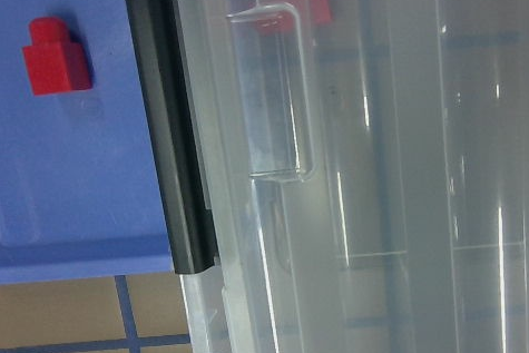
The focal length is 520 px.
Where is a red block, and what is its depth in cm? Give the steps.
Position in the image: (56, 57)
Endpoints: (47, 17), (62, 93)
Size in the image = √((62 − 47)² + (93 − 17)²) = 77 px
Physical size ≈ 5.9 cm
Depth = focal length × physical size / size in the image = 520 × 5.9 / 77 = 39.8 cm
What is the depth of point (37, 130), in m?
0.431
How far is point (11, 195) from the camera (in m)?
0.442
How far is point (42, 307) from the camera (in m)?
0.467
